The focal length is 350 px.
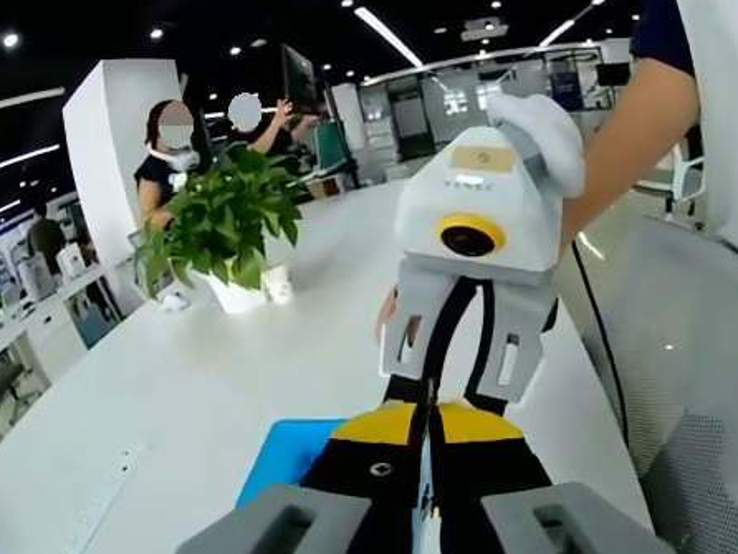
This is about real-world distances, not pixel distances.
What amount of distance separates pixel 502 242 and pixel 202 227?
22.56 inches

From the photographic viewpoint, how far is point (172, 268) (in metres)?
0.64

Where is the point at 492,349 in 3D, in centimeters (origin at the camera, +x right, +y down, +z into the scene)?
(5.8, 3.6, 15.7)

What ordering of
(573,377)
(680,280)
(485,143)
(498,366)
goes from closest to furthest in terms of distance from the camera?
1. (485,143)
2. (498,366)
3. (680,280)
4. (573,377)

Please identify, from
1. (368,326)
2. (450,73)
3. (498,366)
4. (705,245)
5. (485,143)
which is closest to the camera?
(485,143)

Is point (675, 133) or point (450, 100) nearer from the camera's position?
point (675, 133)

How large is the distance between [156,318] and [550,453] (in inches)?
38.83

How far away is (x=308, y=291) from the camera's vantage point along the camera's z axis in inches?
29.44

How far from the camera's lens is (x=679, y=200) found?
135.6cm

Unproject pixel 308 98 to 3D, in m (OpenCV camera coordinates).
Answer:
(-0.355, -0.947, 1.694)

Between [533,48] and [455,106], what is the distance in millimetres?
1642

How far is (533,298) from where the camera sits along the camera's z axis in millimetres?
160

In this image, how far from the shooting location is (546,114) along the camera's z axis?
126 mm

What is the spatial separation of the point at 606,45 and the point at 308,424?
6535 millimetres

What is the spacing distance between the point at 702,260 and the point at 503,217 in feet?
0.81

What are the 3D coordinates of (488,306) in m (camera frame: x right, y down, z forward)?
(0.059, 0.016, 0.167)

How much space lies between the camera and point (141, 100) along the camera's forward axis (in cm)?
258.3

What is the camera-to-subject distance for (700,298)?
0.651ft

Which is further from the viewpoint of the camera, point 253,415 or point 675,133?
point 253,415

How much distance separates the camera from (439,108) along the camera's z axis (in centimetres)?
469.4

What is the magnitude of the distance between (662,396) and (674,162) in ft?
6.28

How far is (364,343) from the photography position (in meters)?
0.51

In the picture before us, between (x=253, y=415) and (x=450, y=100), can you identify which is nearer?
(x=253, y=415)
